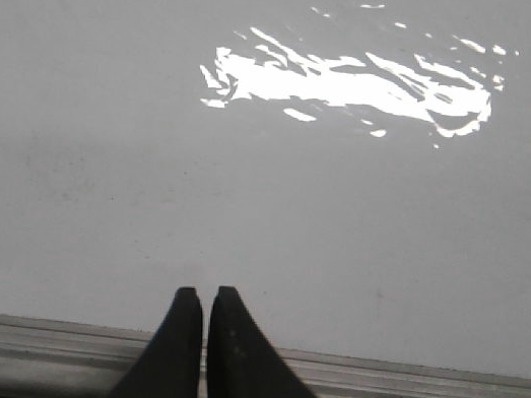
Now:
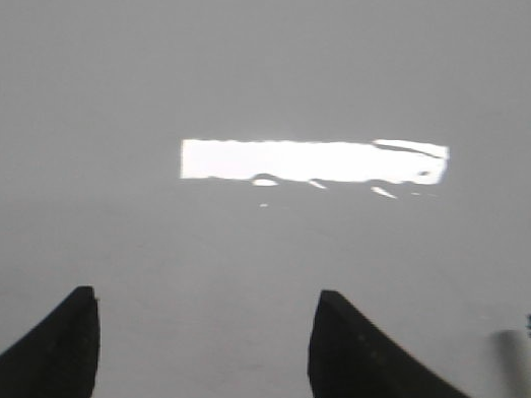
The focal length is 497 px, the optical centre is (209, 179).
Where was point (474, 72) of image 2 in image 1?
out of view
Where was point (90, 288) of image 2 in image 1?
on the gripper
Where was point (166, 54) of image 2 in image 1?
out of view
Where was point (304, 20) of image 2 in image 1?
out of view
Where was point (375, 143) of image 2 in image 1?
out of view
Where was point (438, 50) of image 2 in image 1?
out of view
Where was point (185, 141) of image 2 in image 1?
out of view
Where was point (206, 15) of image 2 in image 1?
out of view
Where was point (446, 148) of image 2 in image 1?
out of view
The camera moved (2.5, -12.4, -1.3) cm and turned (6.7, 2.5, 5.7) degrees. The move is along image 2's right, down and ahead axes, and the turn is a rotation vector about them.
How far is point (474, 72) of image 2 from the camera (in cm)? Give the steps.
Same point in image 1: out of view, so can't triangulate
Depth ~ 27.2 cm
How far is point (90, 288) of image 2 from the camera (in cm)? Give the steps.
Same point in image 1: it moves with the camera, so can't triangulate
Depth ~ 11.3 cm
